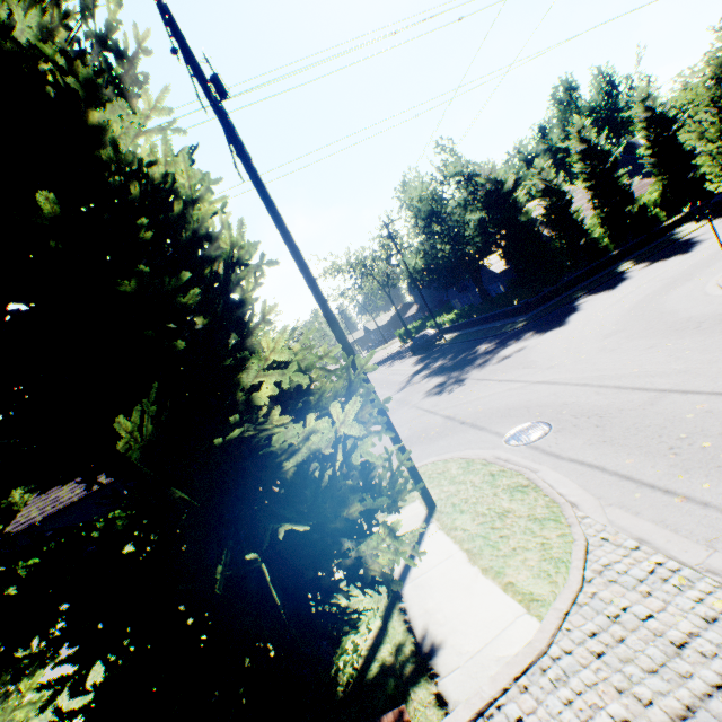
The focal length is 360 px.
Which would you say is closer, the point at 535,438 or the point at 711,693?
the point at 711,693

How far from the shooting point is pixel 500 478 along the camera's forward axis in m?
7.34

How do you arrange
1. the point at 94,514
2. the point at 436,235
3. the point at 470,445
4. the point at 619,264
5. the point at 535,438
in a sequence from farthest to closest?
the point at 436,235, the point at 619,264, the point at 94,514, the point at 470,445, the point at 535,438

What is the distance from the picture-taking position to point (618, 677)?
3.35m

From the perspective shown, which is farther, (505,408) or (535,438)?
(505,408)

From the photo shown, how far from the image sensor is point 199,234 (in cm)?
461

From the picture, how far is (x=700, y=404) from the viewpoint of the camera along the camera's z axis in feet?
21.4

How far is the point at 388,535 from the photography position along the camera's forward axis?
3816mm

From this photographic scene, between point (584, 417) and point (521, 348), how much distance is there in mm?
9296

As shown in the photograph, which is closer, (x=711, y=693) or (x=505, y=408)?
(x=711, y=693)

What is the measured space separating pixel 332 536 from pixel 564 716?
270 cm

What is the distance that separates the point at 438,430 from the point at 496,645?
26.4 ft

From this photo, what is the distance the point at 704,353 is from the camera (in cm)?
812

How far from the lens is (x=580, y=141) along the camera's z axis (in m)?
27.2

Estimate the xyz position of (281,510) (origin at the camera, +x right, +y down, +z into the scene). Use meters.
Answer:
(-0.79, 1.49, 3.60)

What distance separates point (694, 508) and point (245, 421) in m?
5.68

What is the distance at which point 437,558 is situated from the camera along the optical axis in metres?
6.04

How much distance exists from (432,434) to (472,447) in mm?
2463

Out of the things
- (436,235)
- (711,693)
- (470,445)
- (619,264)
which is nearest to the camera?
(711,693)

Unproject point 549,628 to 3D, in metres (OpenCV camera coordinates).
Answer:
(2.11, 2.99, 4.02)

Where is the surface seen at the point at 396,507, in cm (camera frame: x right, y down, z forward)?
(46, 189, 466)

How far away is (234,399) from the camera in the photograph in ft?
16.3

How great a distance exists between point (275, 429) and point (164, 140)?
364 centimetres
